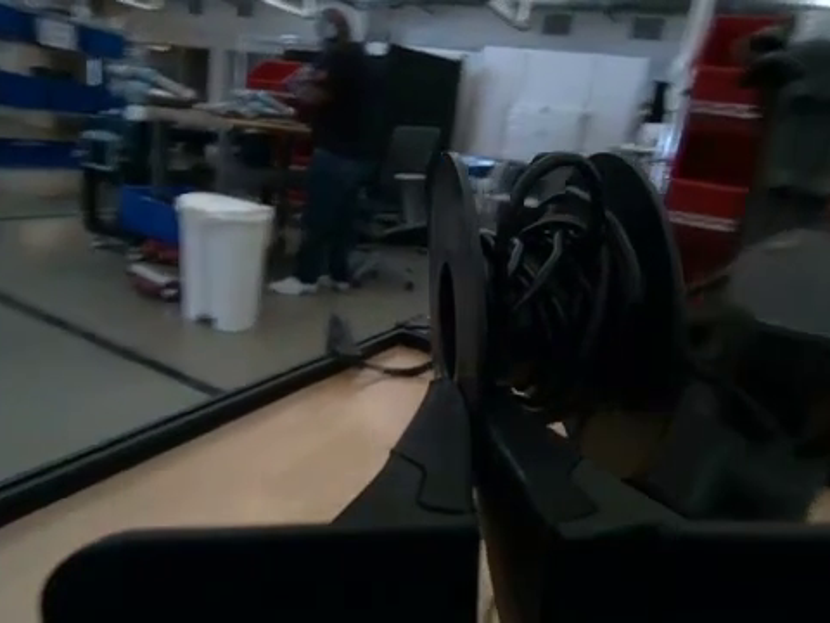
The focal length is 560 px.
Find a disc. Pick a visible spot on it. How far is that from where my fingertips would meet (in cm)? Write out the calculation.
Where the fingertips would meet: at (482, 414), depth ≈ 11.0 cm
Disc: at (652, 345), depth ≈ 11.2 cm
Forward = object depth - fingertip depth = 11.2 - 11.0 = 0.2 cm
Right of the fingertips ≈ 3.4 cm
Down from the fingertips ≈ -1.3 cm
Total distance = √(forward² + right² + down²) = √(0.2² + 3.4² + (-1.3)²) = 3.6 cm
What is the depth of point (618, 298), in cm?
11.5
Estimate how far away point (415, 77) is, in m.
4.199
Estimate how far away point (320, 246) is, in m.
3.450
